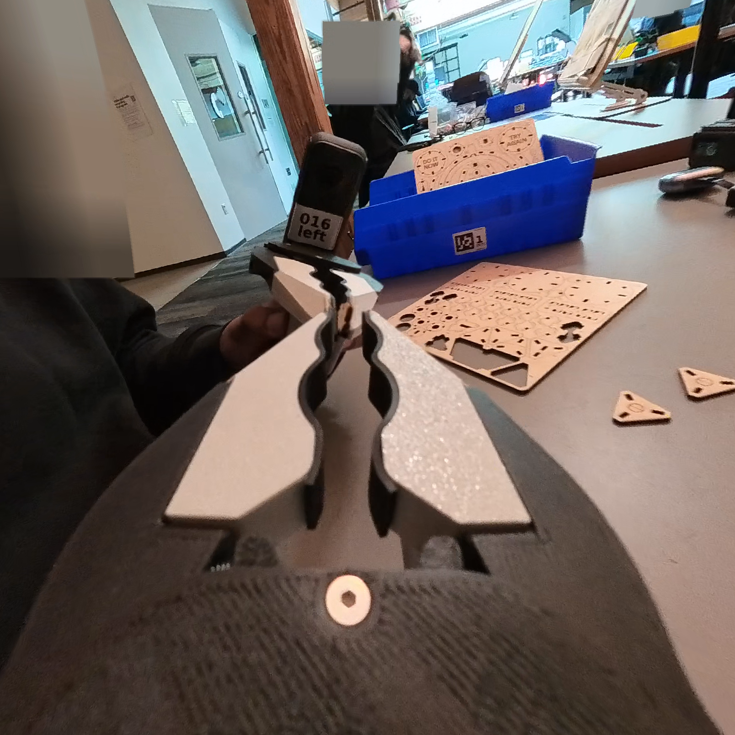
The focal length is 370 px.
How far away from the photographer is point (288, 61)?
4.983ft

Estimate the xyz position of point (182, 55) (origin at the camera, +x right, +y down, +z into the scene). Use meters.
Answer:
(-1.920, -3.236, 3.518)

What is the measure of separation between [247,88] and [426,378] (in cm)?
578.9

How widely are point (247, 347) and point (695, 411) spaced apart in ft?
1.00

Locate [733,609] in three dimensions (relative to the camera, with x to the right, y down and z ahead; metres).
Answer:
(0.141, 0.093, 0.157)

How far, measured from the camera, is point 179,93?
346.8 centimetres

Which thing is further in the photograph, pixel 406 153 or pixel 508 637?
pixel 406 153

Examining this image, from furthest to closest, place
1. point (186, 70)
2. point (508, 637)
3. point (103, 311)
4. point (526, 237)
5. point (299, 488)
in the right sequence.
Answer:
point (186, 70) > point (526, 237) > point (103, 311) > point (299, 488) > point (508, 637)

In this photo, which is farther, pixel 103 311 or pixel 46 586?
pixel 103 311

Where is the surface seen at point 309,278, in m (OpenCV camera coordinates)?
(-0.033, -0.050, 0.200)

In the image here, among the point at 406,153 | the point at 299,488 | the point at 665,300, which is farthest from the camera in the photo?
the point at 406,153

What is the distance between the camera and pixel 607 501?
0.659 ft

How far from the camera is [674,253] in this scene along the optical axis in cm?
38.0

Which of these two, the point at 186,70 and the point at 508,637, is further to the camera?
the point at 186,70

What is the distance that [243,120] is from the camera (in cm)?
437.9

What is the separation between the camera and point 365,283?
0.24 metres

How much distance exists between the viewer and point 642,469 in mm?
210

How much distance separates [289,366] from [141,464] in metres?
0.04

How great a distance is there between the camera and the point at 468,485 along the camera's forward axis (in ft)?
0.24

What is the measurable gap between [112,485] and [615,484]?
23.0 centimetres

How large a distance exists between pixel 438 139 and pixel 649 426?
1.69m

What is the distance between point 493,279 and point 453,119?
1712 mm

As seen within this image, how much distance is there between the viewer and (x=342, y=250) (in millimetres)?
1983
